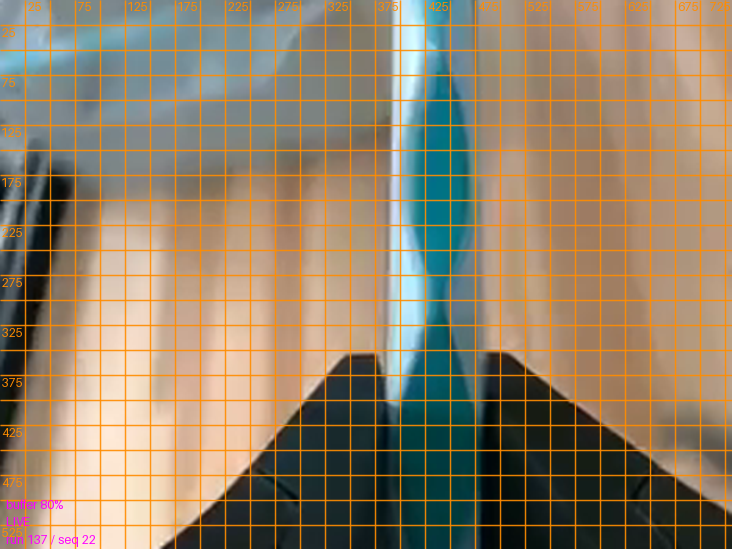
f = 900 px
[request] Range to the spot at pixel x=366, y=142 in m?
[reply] 0.399m
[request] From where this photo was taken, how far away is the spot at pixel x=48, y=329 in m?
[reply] 0.418m
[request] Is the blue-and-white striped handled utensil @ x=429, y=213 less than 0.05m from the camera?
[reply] No
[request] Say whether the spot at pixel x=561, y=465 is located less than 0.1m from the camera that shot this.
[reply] Yes
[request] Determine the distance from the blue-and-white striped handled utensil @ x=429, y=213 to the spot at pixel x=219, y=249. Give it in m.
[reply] 0.319m
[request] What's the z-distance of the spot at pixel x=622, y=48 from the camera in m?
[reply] 0.369m
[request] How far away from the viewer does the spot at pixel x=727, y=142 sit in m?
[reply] 0.329m
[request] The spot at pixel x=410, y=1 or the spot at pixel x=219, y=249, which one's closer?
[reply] The spot at pixel x=410, y=1
